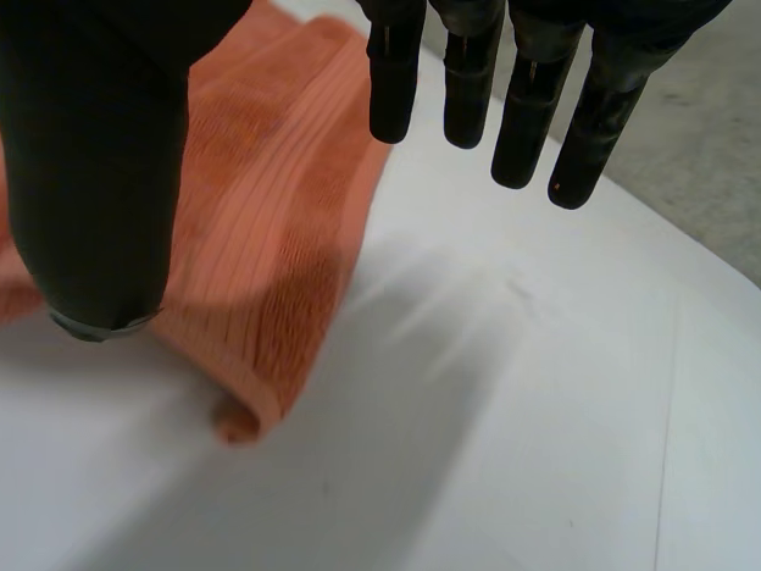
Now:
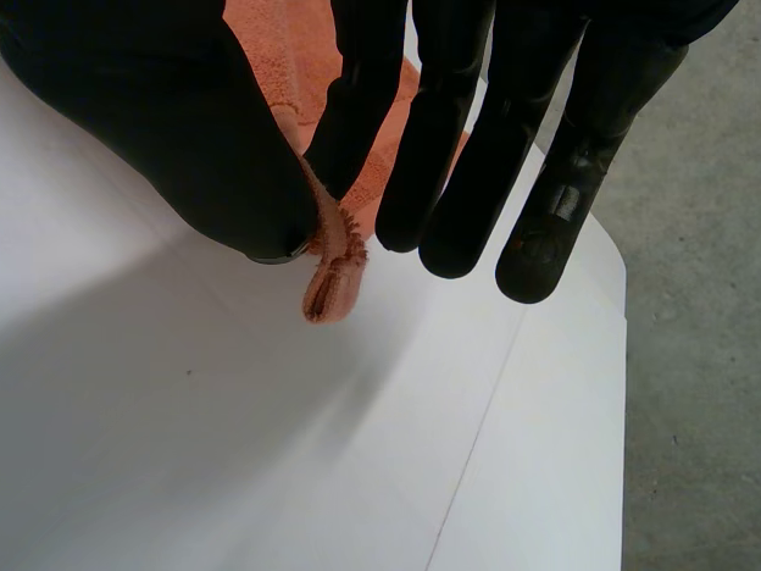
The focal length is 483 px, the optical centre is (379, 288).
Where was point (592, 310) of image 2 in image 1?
[752, 362]
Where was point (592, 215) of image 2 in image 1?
[716, 256]
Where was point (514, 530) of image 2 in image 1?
out of view
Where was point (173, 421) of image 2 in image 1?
[318, 549]
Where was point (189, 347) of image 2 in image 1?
[323, 462]
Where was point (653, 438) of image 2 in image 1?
out of view
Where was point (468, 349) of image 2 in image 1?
[620, 427]
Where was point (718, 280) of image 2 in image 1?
out of view
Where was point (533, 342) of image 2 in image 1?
[693, 409]
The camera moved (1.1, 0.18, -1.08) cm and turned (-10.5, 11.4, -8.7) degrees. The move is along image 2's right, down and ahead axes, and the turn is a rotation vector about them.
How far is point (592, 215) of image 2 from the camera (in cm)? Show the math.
Match in image 1: (716, 256)
Lens distortion: small
Corrected for the turn = (716, 256) rotated by (10.5, -11.4, 8.7) degrees = (601, 214)
Parallax in x = 601 − 592 = 9 px, too small to triangulate
Estimated depth ≈ 63.7 cm
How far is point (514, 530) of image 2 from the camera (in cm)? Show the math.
Match in image 1: out of view, so can't triangulate
Estimated depth ≈ 24.0 cm
